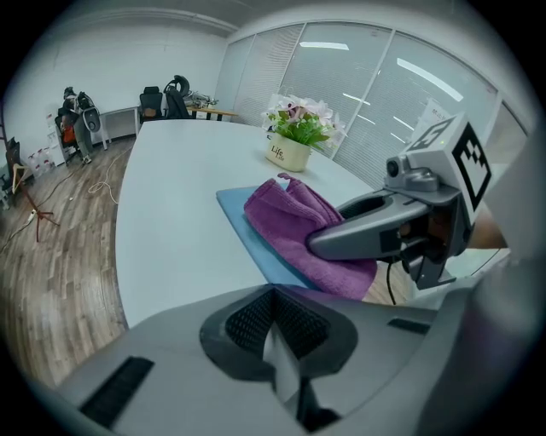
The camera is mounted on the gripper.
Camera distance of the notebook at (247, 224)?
Around 14.9 centimetres.
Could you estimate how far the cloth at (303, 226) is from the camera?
Around 11.8 centimetres.
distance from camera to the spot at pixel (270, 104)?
Around 146.9 centimetres.
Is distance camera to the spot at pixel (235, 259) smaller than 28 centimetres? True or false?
True.
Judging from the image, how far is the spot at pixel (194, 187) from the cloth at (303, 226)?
Around 16.7 centimetres.
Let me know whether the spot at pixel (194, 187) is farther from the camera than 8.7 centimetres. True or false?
True.
